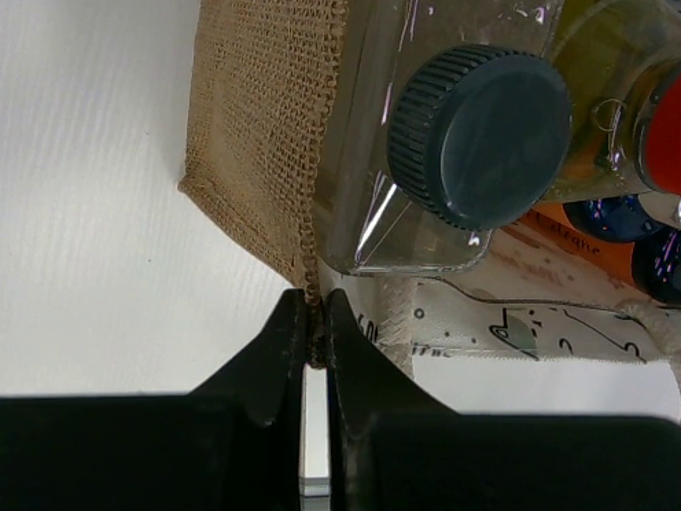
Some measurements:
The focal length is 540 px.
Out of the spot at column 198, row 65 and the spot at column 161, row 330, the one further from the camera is the spot at column 161, row 330.
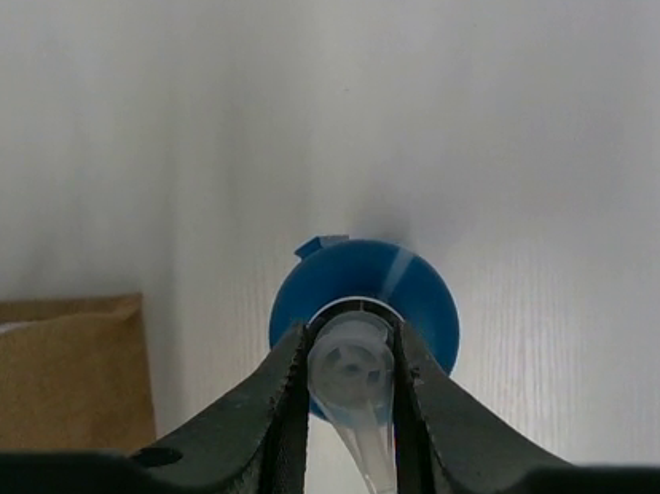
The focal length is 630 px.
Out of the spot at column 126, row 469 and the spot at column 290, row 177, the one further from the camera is the spot at column 290, row 177.
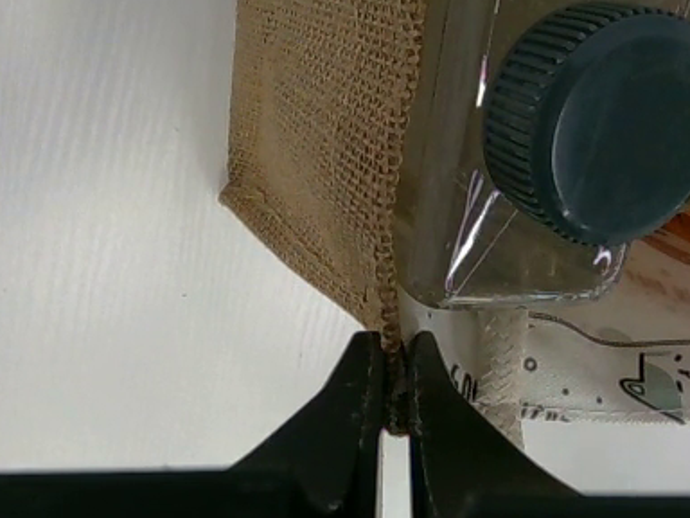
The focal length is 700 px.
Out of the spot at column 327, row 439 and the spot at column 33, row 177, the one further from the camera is the spot at column 33, row 177.
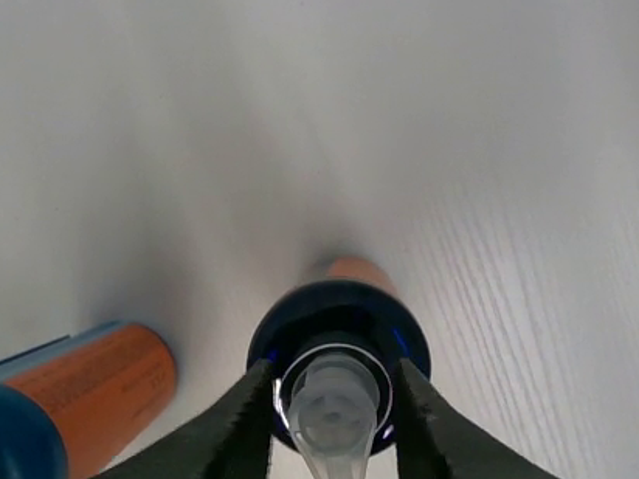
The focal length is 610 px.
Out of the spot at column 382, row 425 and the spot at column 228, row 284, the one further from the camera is the spot at column 228, row 284.
